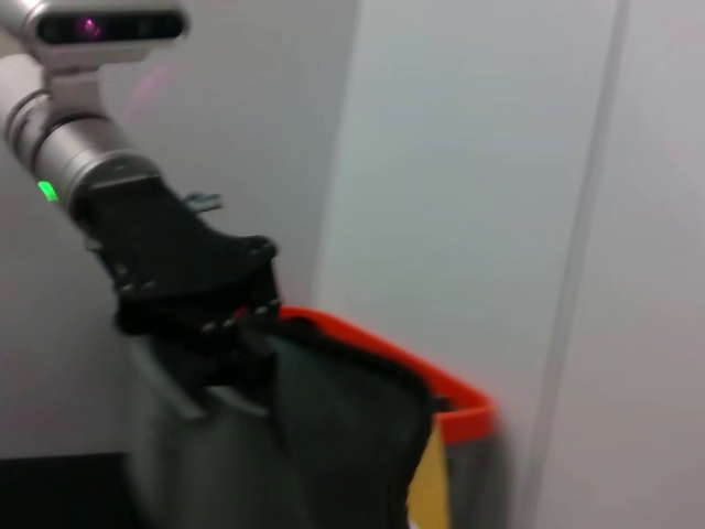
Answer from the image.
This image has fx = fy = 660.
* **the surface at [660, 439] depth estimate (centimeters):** 50.9
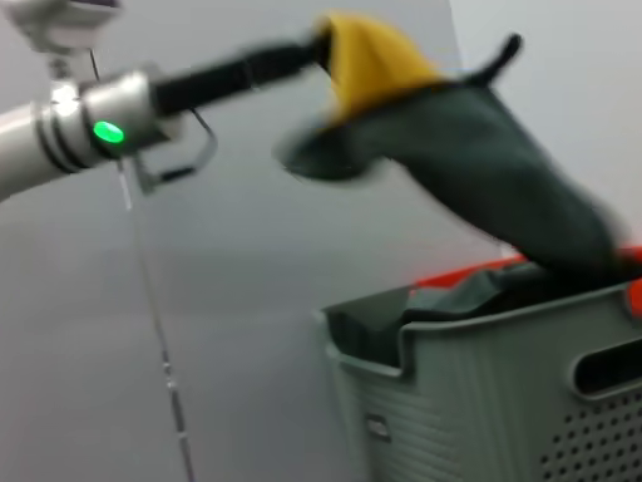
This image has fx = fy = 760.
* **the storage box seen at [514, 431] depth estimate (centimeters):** 46.3
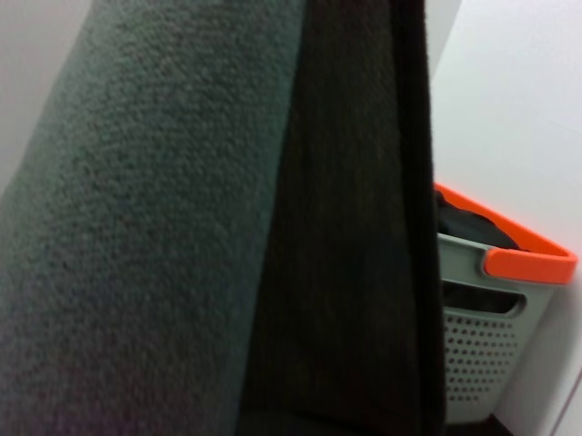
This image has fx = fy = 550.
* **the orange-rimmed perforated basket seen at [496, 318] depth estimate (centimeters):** 49.4
